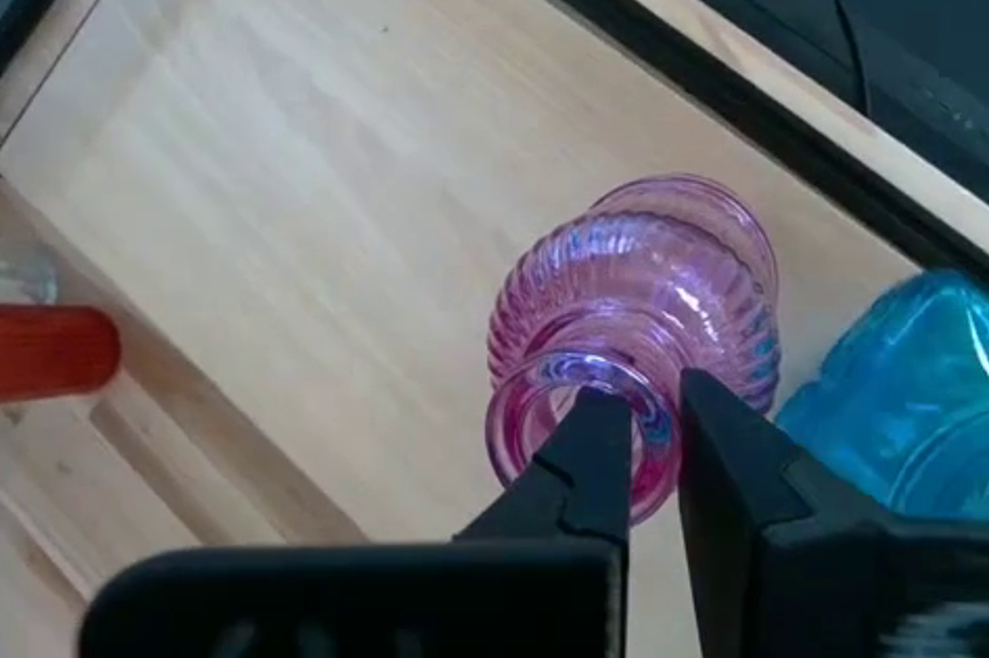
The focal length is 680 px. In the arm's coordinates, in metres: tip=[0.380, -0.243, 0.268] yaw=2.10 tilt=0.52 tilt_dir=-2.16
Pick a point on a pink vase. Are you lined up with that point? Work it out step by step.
Pink vase: at (632, 337)
Going straight down, the gripper lands at: (704, 380)
Error right in the image ≈ -0.003 m
Error up in the image ≈ 0.011 m
Image right, in the arm's axes = (cos(yaw), sin(yaw)) = (cos(2.10), sin(2.10)) = (-0.505, 0.863)
Image up, in the arm's axes = (-sin(yaw), cos(yaw)) = (-0.863, -0.505)
Move = error right * image right + error up * image up = -0.003 * (-0.505, 0.863) + 0.011 * (-0.863, -0.505) = (-0.008, -0.008) m
Goal = tip + move = (0.380, -0.243) + (-0.008, -0.008) = (0.372, -0.251) m
Length of the move = sqrt((-0.008)^2 + (-0.008)^2) = 0.011 m
Lined up (within 0.02 m)? 0.011 < 0.02, so yes
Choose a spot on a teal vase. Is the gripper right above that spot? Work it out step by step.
Teal vase: at (979, 402)
Going straight down, the gripper lands at: (704, 380)
Error right in the image ≈ 0.055 m
Error up in the image ≈ 0.000 m
Image right, in the arm's axes = (cos(yaw), sin(yaw)) = (cos(2.10), sin(2.10)) = (-0.505, 0.863)
Image up, in the arm's axes = (-sin(yaw), cos(yaw)) = (-0.863, -0.505)
Move = error right * image right + error up * image up = 0.055 * (-0.505, 0.863) + 0.000 * (-0.863, -0.505) = (-0.028, 0.047) m
Goal = tip + move = (0.380, -0.243) + (-0.028, 0.047) = (0.352, -0.196) m
Length of the move = sqrt((-0.028)^2 + 0.047^2) = 0.055 m
Lined up (within 0.02 m)? 0.055 >= 0.02, so no
